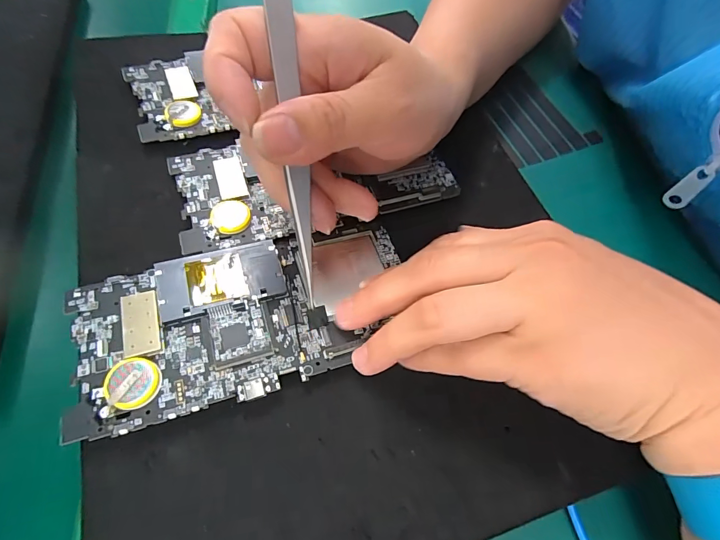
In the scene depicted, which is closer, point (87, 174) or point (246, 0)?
point (87, 174)

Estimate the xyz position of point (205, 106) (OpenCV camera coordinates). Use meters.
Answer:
(-0.096, -0.101, 0.241)

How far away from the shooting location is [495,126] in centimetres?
26.8

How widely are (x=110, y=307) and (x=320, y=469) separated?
0.384ft

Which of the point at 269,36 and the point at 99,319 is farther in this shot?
the point at 99,319

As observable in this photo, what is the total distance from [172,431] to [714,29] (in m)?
0.308

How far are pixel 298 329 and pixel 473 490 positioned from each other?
0.099 m

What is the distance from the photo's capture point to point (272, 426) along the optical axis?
0.546 ft

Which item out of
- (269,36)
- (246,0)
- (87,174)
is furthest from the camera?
(246,0)

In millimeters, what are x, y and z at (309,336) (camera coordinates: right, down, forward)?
(-23, 31, 181)

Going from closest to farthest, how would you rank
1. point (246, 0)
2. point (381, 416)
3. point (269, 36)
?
point (269, 36) → point (381, 416) → point (246, 0)

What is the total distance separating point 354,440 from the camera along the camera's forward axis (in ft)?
0.541

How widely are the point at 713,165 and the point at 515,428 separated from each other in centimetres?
15.2

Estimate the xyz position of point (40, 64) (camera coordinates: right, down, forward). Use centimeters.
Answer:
(-22.1, -14.2, 27.0)

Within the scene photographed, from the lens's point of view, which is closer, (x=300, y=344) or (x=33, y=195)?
(x=300, y=344)

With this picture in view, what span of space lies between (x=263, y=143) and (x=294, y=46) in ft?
0.138

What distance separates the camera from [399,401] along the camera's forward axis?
0.575ft

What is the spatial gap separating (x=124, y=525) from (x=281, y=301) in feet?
0.339

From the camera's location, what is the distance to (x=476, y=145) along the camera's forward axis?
9.90 inches

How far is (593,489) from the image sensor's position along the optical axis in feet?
0.496

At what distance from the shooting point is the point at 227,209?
20.6 centimetres

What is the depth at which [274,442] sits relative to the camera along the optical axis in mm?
163

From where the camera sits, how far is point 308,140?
145mm
